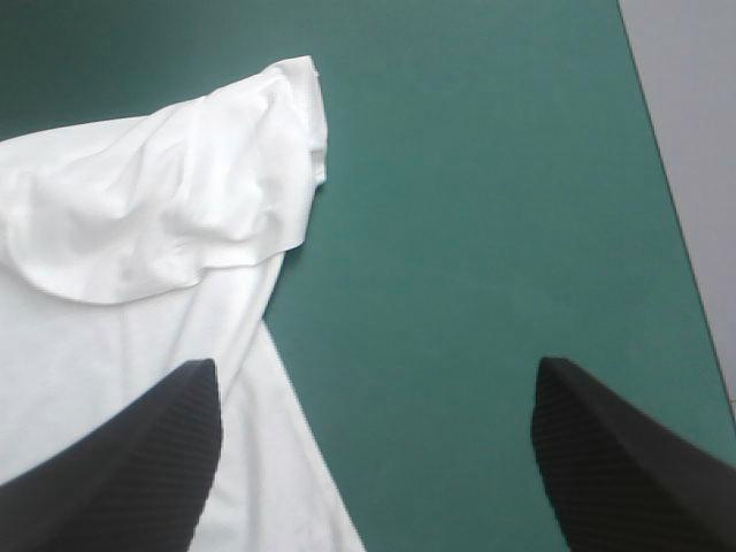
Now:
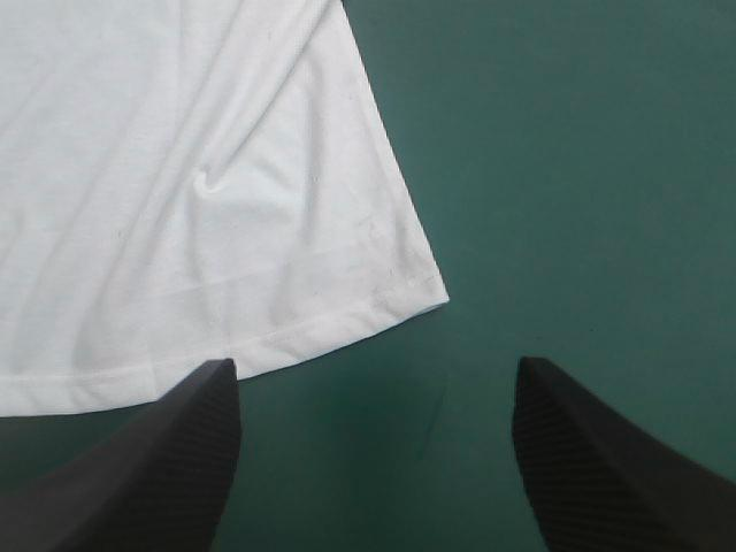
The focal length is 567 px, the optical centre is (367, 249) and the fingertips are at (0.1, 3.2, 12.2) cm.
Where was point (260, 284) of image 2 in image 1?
out of view
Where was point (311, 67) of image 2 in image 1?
[244, 389]
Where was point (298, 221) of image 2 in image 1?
[243, 534]
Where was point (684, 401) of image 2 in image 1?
out of view
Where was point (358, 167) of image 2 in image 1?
[293, 476]
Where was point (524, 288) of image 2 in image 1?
out of view
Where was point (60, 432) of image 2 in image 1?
out of view
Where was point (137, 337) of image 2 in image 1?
out of view
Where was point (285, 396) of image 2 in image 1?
out of view
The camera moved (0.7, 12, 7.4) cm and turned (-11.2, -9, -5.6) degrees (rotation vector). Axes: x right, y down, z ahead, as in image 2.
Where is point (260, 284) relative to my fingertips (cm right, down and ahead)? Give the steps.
Same point in image 1: out of view, so can't triangulate
Estimated depth ≈ 31.9 cm
Right of the camera = (x - centre x) · depth / focal length = (260 - 367) · 31.9 / 567 = -6.0 cm
Down from the camera = (y - centre y) · depth / focal length = (284 - 249) · 31.9 / 567 = 2.0 cm
From the fingertips = (right, down, depth) - fingertips = (-6.0, 2.0, 31.9) - (0.1, 3.2, 12.2) = (-6.1, -1.2, 19.7) cm
Is that point where the fingertips would close? no
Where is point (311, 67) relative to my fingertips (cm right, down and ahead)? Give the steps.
Same point in image 1: (244, 389)
Lens distortion: small
Without the rotation = (244, 389) rotated by (11.2, 9, 5.6) degrees = (330, 266)
Parallax in y = 266 - 67 = 199 px
Pixels from centre = 266 - 249 = 17 px
Depth = (focal length · move down - pixels from centre · move ahead) / parallax = (567 · 12 - 17 · 7.4) / 199 = (6804 - 125.8) / 199 = 6678.2 / 199 = 33.6 cm
Right of the camera = (x - centre x) · depth / focal length = (311 - 367) · 33.6 / 567 = -3.3 cm
Down from the camera = (y - centre y) · depth / focal length = (67 - 249) · 33.6 / 567 = -10.8 cm
From the fingertips = (right, down, depth) - fingertips = (-3.3, -10.8, 33.6) - (0.1, 3.2, 12.2) = (-3.4, -14.0, 21.4) cm
Is that point where the fingertips would close? no
